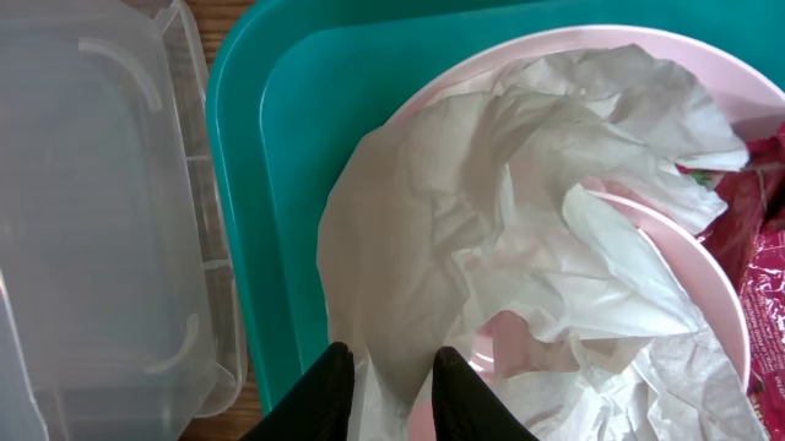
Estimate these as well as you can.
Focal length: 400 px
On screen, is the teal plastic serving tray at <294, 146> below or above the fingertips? above
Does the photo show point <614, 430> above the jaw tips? no
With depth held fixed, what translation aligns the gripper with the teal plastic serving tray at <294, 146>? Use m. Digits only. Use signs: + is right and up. [-0.040, 0.027]
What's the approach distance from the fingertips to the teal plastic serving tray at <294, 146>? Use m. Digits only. 0.092
